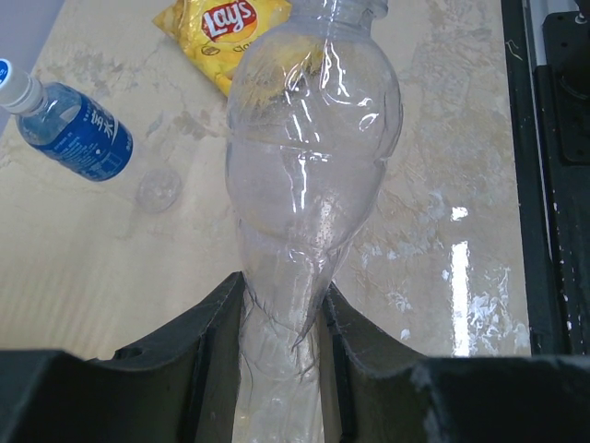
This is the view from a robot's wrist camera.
> What's the camera depth reading for the spot at (130, 84)? Roughly is fine. Write numbers in words.
five hundred twenty-two millimetres
> What's the camera depth reading for the spot at (359, 77)? Roughly is fine. Write numbers in words.
ninety-six millimetres
> What's the camera depth reading for the spot at (444, 45)? Roughly is fine. Write numbers in words.
four hundred forty-five millimetres
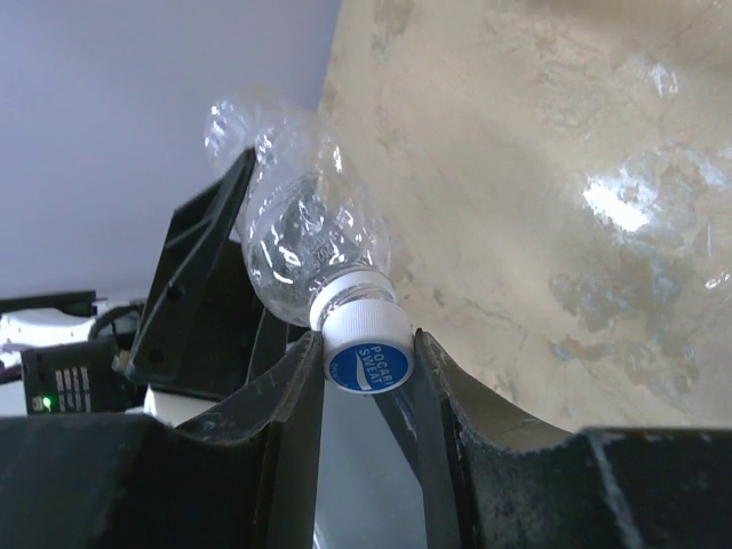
> What's the camera depth reading for the spot at (302, 344)? Roughly is fine. Write numbers in words.
one hundred twenty-five millimetres
> What's the camera depth reading for the spot at (293, 126)? Roughly is fine. Write numbers in words.
two hundred twenty-one millimetres
> What's the camera depth reading for the spot at (178, 89)? Roughly is fine. Write numbers in words.
six hundred forty-one millimetres
